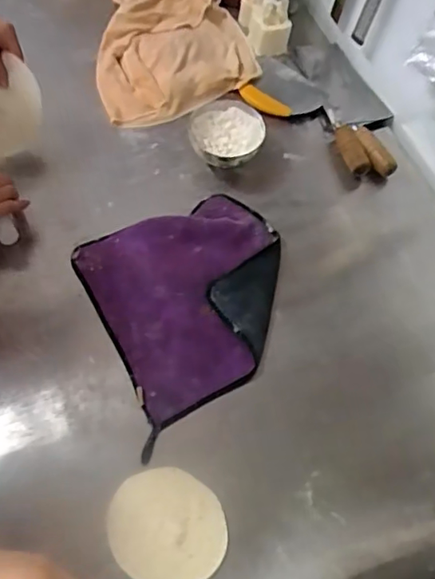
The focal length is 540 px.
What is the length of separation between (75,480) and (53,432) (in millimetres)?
67

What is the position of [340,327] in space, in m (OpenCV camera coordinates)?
(0.176, 0.056, 0.792)

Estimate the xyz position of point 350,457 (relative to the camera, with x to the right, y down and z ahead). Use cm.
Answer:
(16.5, 20.9, 66.9)

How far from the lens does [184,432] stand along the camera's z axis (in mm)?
655

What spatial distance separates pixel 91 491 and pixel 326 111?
71.0 cm

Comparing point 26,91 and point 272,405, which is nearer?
point 272,405

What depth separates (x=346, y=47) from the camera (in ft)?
3.204

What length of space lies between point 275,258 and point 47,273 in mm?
333

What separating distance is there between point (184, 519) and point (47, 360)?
275 millimetres

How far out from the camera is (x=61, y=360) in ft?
2.312

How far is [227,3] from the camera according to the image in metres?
1.004

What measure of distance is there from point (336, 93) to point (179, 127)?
0.281 m

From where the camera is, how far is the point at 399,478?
2.194 feet

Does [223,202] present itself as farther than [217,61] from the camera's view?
No

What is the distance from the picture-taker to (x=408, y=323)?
2.654 ft

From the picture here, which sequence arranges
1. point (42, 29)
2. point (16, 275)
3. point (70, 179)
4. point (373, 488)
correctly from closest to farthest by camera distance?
point (373, 488)
point (16, 275)
point (70, 179)
point (42, 29)

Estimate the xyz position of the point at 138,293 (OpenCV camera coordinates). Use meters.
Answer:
(-0.110, 0.007, 0.748)

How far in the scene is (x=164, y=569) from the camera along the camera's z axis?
1.883ft

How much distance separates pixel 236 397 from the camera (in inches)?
27.05

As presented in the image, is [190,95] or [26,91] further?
[190,95]

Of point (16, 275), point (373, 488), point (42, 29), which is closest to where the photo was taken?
point (373, 488)

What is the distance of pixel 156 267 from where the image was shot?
76.7cm

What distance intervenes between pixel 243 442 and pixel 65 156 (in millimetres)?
526
